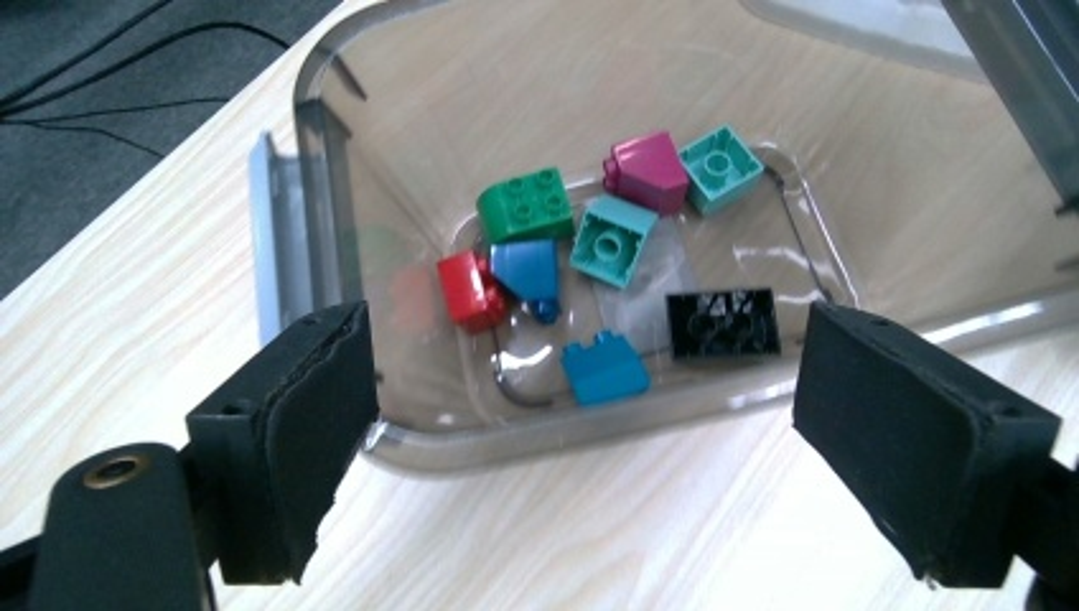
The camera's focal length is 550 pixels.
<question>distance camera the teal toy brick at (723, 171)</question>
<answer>0.275 metres</answer>
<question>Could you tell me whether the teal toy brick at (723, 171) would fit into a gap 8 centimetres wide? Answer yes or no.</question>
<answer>yes</answer>
